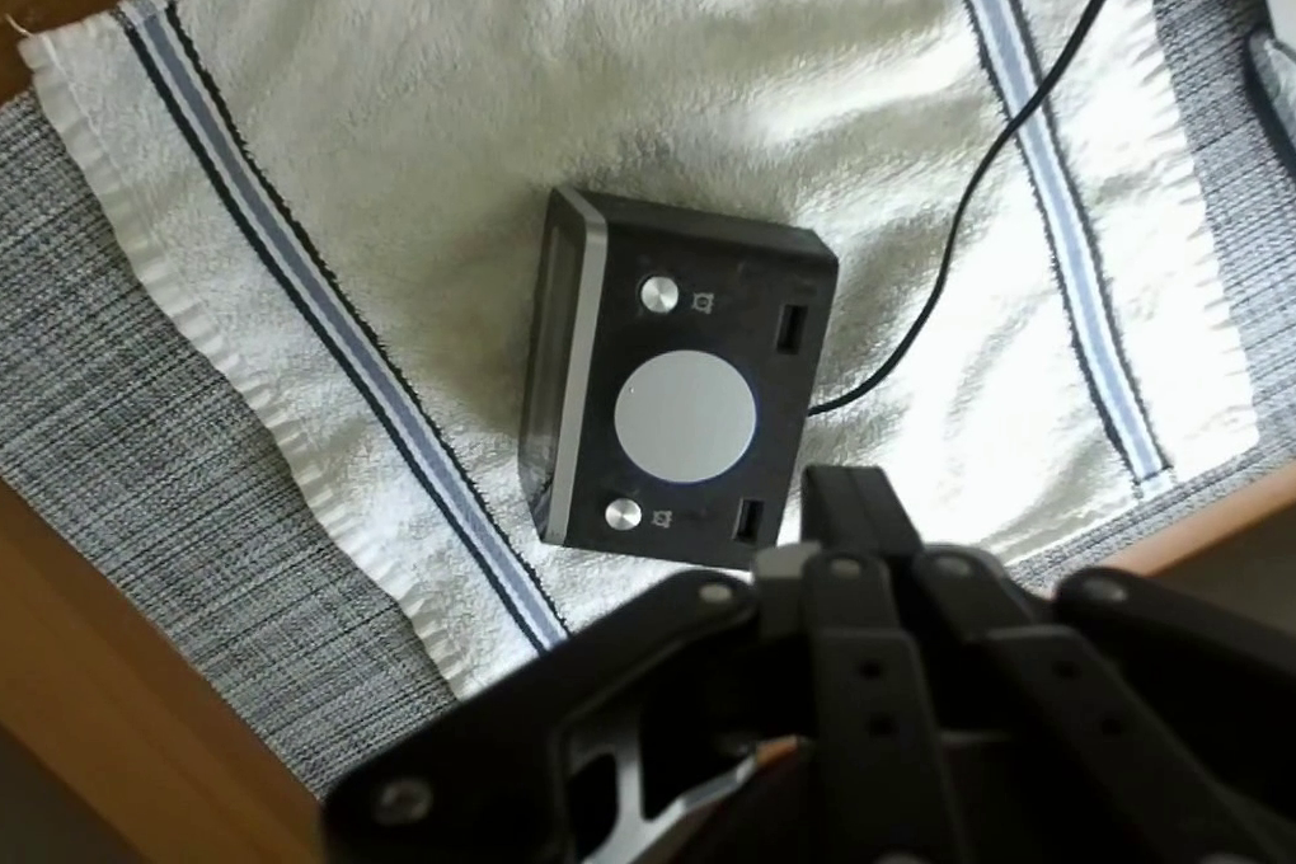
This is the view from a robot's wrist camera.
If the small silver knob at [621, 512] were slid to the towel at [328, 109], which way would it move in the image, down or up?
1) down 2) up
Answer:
2) up
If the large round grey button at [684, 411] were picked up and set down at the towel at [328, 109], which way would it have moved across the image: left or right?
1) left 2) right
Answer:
1) left
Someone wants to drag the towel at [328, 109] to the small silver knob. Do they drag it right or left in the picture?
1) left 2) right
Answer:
2) right
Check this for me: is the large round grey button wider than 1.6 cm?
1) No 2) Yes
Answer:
2) Yes
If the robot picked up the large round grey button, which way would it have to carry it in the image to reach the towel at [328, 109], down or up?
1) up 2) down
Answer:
1) up
